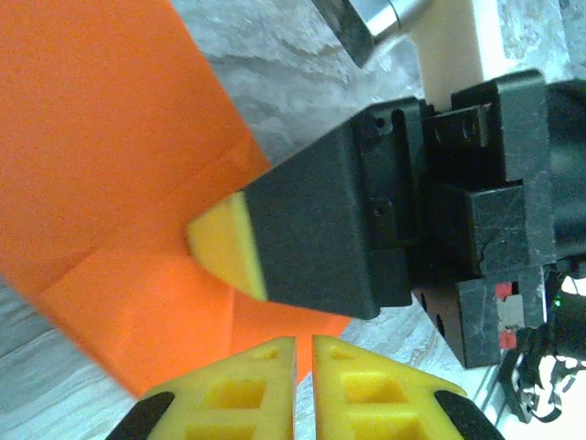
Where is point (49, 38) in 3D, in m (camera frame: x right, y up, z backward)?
(-0.076, 0.056, -0.109)

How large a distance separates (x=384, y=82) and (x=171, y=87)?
126 mm

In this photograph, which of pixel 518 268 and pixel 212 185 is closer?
pixel 518 268

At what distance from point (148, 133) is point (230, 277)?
59 millimetres

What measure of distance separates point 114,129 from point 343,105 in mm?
113

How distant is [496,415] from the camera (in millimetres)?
302

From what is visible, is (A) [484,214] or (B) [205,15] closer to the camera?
(A) [484,214]

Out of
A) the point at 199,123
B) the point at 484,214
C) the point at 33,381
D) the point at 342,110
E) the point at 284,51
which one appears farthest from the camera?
the point at 342,110

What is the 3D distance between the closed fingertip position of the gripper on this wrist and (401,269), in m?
0.041

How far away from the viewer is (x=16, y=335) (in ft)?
0.344

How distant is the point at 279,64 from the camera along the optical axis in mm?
163

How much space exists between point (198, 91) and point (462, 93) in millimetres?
95

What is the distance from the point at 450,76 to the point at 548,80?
35.3 cm

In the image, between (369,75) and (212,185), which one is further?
(369,75)

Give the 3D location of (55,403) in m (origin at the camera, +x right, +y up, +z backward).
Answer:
(-0.075, -0.057, -0.111)

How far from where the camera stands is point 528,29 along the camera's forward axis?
339 mm

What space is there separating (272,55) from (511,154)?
0.388 feet

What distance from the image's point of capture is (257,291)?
0.363 ft

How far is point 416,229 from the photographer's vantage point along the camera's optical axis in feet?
0.362

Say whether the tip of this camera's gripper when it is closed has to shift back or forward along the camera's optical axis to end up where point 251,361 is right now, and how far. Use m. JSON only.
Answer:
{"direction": "back", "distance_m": 0.018}

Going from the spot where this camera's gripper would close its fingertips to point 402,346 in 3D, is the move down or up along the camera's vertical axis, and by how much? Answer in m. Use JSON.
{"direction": "down", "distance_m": 0.042}

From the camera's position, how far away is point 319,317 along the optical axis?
0.178 meters

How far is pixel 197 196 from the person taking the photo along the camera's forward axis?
0.139m

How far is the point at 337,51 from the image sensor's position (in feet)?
0.607

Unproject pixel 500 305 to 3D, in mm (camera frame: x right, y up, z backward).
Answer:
(49, -21, -86)

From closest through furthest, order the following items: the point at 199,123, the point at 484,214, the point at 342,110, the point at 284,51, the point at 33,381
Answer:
1. the point at 484,214
2. the point at 33,381
3. the point at 199,123
4. the point at 284,51
5. the point at 342,110

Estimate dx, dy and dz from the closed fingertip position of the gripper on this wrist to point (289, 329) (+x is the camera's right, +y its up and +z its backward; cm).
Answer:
(-0.5, -1.5, -7.4)
